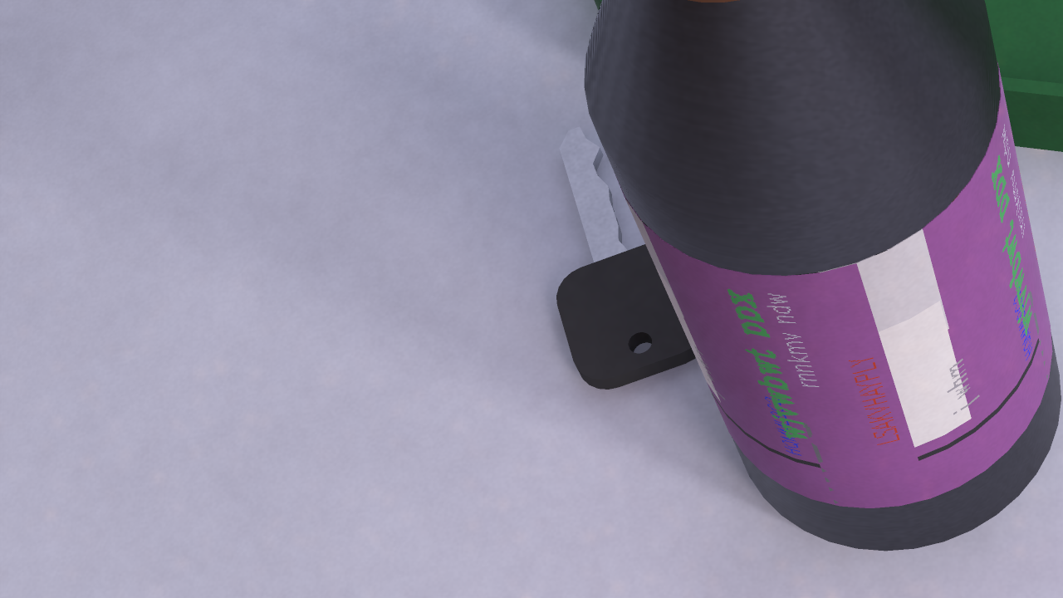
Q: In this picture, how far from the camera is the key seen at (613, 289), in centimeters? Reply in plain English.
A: It's about 41.0 cm away.
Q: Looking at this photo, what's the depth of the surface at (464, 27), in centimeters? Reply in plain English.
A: Looks like 45.3 cm.
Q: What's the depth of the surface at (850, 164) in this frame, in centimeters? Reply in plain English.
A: Somewhere near 29.4 cm.
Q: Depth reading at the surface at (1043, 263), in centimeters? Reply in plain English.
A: Estimated at 39.4 cm.
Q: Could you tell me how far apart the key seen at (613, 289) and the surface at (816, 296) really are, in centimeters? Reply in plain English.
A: Approximately 10.0 cm.
